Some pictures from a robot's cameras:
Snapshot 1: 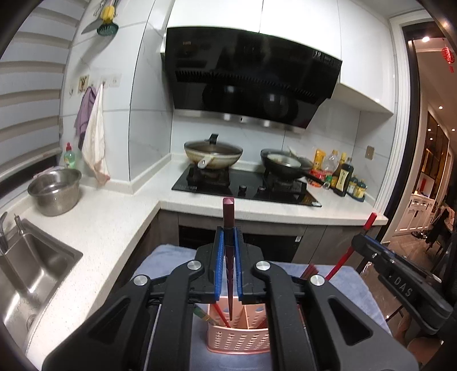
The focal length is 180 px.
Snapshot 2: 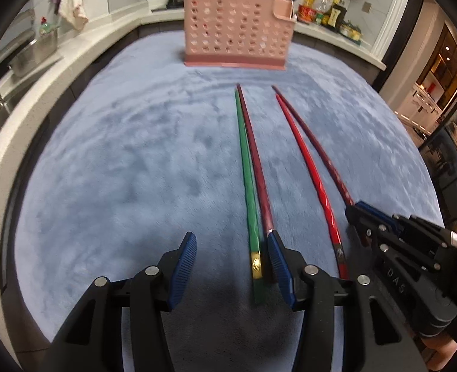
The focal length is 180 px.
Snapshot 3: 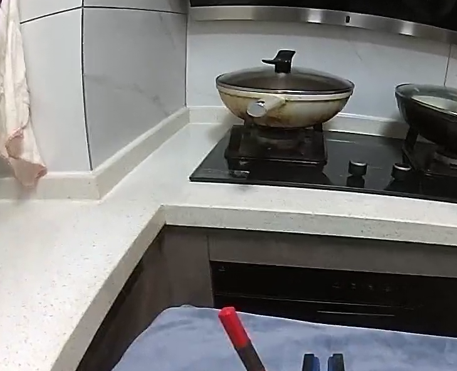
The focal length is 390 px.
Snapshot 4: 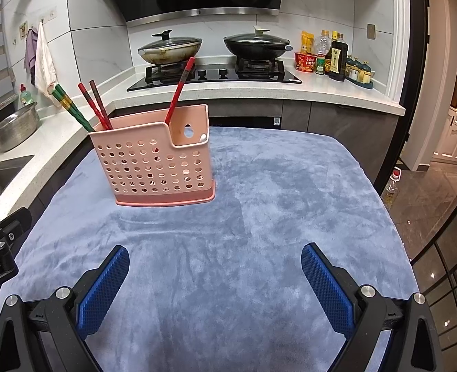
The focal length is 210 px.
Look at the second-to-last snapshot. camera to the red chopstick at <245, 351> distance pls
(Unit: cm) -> 17.4
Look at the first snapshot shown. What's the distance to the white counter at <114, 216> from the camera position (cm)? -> 51.6
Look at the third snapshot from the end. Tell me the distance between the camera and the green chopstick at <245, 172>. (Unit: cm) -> 16.1
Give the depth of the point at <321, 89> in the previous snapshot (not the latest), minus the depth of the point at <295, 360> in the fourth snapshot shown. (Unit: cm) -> 64.1
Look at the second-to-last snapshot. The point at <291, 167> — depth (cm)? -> 81.8
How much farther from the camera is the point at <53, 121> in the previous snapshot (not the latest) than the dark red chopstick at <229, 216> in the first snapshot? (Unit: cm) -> 55.9
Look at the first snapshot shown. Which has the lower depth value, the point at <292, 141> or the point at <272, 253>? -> point at <272, 253>
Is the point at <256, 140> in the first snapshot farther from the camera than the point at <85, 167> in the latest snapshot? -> Yes.
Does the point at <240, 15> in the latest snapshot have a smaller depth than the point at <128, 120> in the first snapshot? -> No.
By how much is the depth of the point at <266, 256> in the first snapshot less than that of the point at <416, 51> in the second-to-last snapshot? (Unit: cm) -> 18.4
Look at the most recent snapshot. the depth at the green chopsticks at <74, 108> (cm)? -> 23.5
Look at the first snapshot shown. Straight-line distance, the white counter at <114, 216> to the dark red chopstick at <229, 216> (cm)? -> 57.4
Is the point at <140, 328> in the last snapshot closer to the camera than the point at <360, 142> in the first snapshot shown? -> Yes.
